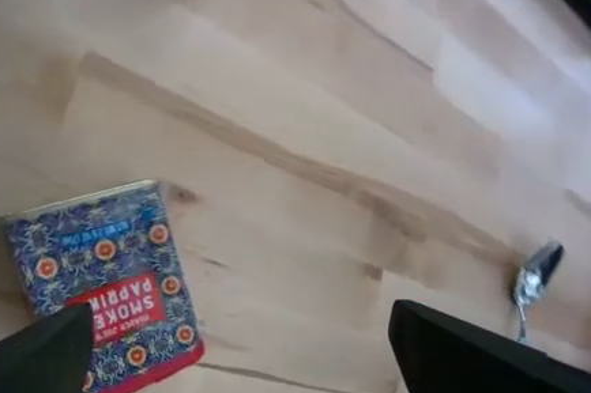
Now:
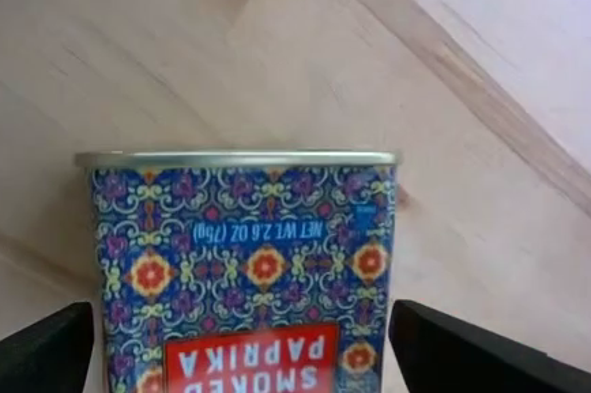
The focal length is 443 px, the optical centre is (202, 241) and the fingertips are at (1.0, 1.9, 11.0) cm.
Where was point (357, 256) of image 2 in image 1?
[151, 232]
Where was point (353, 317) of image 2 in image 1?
[160, 264]
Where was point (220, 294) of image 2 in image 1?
[86, 269]
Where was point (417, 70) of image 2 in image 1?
[176, 123]
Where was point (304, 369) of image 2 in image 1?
[144, 298]
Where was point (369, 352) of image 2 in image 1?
[175, 280]
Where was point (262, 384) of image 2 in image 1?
[123, 311]
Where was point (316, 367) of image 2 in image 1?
[150, 296]
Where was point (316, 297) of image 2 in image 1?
[137, 258]
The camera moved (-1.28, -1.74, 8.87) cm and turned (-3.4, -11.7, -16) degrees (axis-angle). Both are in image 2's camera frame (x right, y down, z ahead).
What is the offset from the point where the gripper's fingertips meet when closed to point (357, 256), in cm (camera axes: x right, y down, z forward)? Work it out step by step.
Match in image 1: (151, 232)
Lens distortion: small
With the camera's turn undone = (151, 232) rotated by (3.4, 11.7, 16) degrees = (249, 205)
Parallax in x = 249 - 357 = -108 px
Pixels from centre = 249 - 202 = 47 px
Depth = (focal length * move right - pixels from centre * move ahead) / parallax = (443 * (-1.28) - 47 * 8.87) / (-108) = (-567.04 - 416.89) / (-108) = -983.93 / (-108) = 9.1 cm
Right of the camera = (x - centre x) * depth / focal length = (357 - 202) * 9.1 / 443 = 3.2 cm
Down from the camera = (y - centre y) * depth / focal length = (256 - 241) * 9.1 / 443 = 0.3 cm
Offset = (right, down, depth) - fingertips = (3.2, 0.3, 9.1) - (1.0, 1.9, 11.0) = (2.2, -1.6, -1.9) cm
Would the fingertips close on that exact spot? no
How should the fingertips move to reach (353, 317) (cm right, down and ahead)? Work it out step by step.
Match in image 1: (160, 264)
Lens distortion: small
With the camera's turn undone = (160, 264) rotated by (3.4, 11.7, 16) degrees = (249, 238)
Parallax in x = 249 - 353 = -104 px
Pixels from centre = 249 - 202 = 47 px
Depth = (focal length * move right - pixels from centre * move ahead) / parallax = (443 * (-1.28) - 47 * 8.87) / (-104) = (-567.04 - 416.89) / (-104) = -983.93 / (-104) = 9.5 cm
Right of the camera = (x - centre x) * depth / focal length = (353 - 202) * 9.5 / 443 = 3.2 cm
Down from the camera = (y - centre y) * depth / focal length = (317 - 241) * 9.5 / 443 = 1.6 cm
Offset = (right, down, depth) - fingertips = (3.2, 1.6, 9.5) - (1.0, 1.9, 11.0) = (2.2, -0.3, -1.5) cm
Would the fingertips close on that exact spot? maybe
